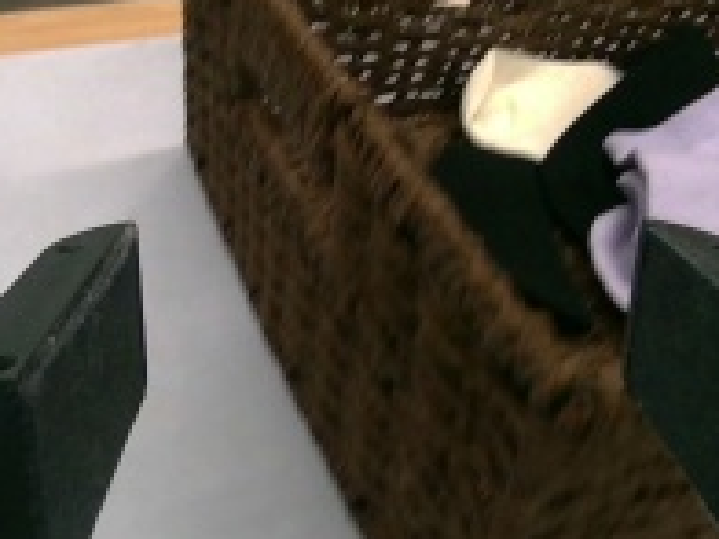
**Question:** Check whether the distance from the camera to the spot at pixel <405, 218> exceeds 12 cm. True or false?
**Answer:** True

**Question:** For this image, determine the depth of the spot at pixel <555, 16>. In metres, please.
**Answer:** 0.395 m.

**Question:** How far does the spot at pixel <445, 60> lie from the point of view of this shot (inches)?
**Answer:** Looks like 15.1 in.

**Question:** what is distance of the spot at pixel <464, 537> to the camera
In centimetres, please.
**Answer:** Looks like 17.2 cm.

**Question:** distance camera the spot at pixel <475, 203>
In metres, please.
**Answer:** It's about 0.331 m away.

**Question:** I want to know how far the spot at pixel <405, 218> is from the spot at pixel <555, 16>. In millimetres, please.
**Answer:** ~274 mm

